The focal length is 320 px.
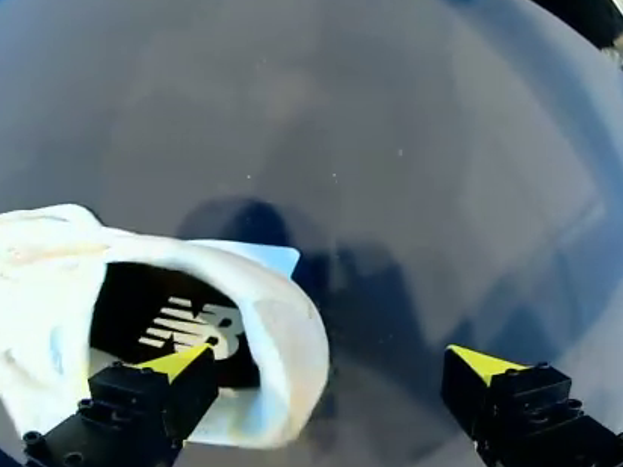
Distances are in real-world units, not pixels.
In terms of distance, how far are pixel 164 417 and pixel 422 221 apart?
19.5 centimetres

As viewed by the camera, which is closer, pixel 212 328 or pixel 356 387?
pixel 212 328

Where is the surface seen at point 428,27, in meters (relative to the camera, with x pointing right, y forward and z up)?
(0.102, 0.229, 0.184)

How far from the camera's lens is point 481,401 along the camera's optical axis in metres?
0.073

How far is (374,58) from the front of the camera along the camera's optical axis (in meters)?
0.218

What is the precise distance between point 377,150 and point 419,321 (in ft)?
0.401

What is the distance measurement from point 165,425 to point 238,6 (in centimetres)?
27.4

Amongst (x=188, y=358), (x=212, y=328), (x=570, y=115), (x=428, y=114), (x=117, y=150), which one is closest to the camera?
(x=188, y=358)

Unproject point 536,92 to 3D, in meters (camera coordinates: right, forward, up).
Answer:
(0.224, 0.241, 0.143)

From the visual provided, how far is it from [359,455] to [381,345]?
0.299ft

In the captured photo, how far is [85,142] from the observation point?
187mm

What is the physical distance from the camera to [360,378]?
0.199 meters

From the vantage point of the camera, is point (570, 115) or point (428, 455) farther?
point (570, 115)

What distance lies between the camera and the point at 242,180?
0.200m

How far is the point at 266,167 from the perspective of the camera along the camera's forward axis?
0.663 feet

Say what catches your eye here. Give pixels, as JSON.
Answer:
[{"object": "shoe", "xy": [20, 298]}]

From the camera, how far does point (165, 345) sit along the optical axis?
0.150m

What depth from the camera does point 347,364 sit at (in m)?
0.199
